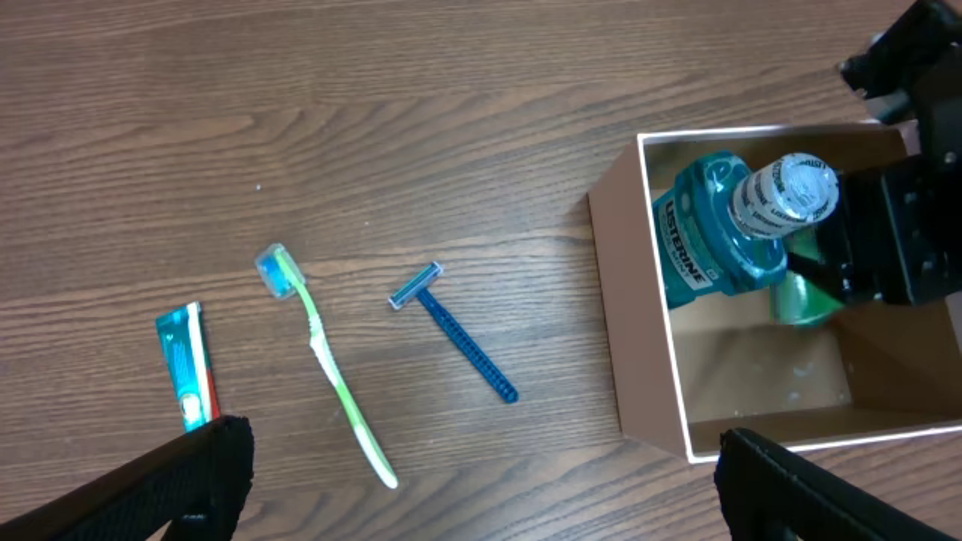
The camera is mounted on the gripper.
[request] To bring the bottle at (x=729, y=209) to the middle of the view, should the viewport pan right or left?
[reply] right
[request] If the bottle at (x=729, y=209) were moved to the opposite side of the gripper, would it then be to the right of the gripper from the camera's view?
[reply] no
